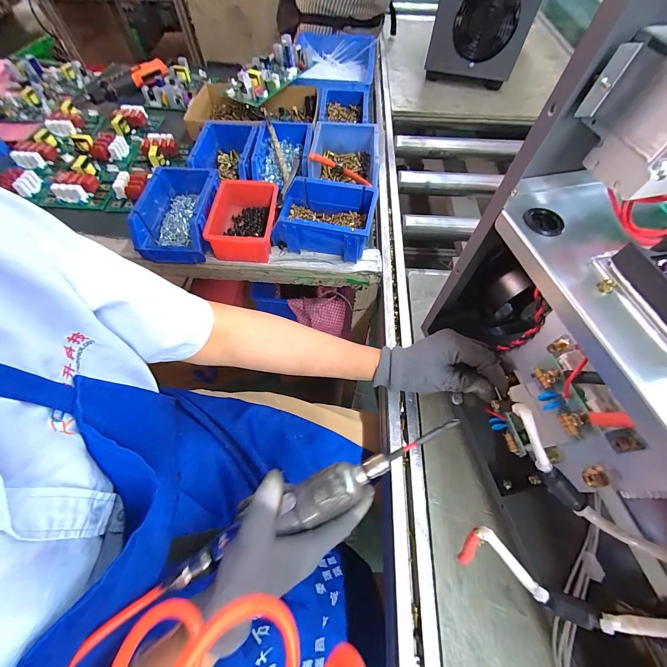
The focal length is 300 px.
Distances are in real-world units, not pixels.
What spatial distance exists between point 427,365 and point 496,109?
33.64 inches

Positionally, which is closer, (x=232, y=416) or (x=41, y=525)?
(x=41, y=525)

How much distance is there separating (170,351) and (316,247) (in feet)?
0.980

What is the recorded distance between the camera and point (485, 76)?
82.5 centimetres

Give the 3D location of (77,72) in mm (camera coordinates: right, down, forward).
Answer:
(-697, -710, 804)

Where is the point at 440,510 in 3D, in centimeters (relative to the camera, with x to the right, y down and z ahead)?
(12.6, 20.9, 34.8)

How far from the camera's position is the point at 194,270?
0.494 meters

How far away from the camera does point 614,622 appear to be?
0.193 metres

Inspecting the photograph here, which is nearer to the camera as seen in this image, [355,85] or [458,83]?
[355,85]

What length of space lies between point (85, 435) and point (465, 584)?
0.386 meters

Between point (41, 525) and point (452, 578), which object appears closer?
point (41, 525)

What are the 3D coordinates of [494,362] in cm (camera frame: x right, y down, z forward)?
(16.9, 3.1, 31.0)

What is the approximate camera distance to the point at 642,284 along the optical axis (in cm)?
19.0

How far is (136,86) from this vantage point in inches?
29.40

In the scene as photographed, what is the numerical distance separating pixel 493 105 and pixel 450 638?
109.3 centimetres

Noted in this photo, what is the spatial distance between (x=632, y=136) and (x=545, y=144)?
5.0cm

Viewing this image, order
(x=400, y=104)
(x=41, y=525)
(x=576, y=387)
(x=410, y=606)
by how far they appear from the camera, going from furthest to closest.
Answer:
(x=400, y=104) → (x=410, y=606) → (x=576, y=387) → (x=41, y=525)

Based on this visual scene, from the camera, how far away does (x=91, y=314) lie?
0.220 meters

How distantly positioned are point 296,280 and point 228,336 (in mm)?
194

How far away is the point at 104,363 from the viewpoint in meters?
0.257

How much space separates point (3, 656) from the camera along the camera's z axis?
0.529 ft

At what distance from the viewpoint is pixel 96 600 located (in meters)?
0.235

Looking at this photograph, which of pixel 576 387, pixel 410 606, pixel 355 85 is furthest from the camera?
pixel 355 85
